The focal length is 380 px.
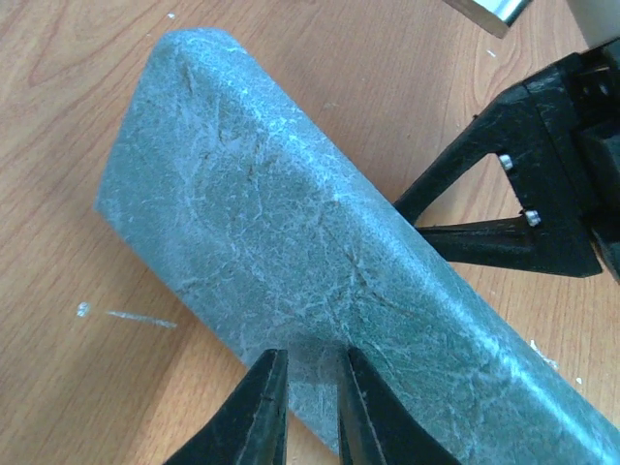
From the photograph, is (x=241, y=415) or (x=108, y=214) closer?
(x=241, y=415)

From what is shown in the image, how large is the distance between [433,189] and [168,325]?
0.361 feet

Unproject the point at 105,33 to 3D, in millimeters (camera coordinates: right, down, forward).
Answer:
(-87, -87, 162)

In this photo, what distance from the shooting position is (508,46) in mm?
264

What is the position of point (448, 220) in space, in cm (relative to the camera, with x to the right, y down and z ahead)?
(7.3, -0.7, 19.7)

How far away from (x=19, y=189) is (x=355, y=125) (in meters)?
0.146

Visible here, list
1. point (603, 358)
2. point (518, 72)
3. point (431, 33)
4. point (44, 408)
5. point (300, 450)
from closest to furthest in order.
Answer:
point (44, 408) → point (300, 450) → point (603, 358) → point (431, 33) → point (518, 72)

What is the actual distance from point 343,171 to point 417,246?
0.024m

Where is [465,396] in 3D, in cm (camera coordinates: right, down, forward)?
(3.7, 3.7, 8.7)

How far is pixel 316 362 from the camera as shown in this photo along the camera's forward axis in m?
0.102

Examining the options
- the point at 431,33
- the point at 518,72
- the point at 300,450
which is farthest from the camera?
the point at 518,72

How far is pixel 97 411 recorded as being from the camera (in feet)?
0.399

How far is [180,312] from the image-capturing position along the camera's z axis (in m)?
0.140

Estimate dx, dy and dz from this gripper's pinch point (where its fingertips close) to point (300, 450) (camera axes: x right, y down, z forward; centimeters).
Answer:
(-0.4, 4.5, 4.4)

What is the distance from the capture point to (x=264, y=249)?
96 mm

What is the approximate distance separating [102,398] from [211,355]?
37mm

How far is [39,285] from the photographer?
0.415 ft

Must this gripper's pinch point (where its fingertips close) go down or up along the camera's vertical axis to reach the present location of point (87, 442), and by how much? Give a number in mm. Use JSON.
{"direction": "down", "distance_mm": 31}

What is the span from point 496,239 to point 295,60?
130 mm

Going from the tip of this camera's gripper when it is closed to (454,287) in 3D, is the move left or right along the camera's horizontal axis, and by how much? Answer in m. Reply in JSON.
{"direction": "right", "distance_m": 0.032}

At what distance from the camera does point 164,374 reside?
0.431ft

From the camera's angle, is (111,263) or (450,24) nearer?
(111,263)

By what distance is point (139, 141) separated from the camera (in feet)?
0.335

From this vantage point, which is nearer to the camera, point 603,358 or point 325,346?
point 325,346

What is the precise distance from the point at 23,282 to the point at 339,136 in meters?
0.143

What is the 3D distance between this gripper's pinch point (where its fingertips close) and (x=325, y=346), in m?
0.008

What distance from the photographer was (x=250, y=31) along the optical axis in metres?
0.189
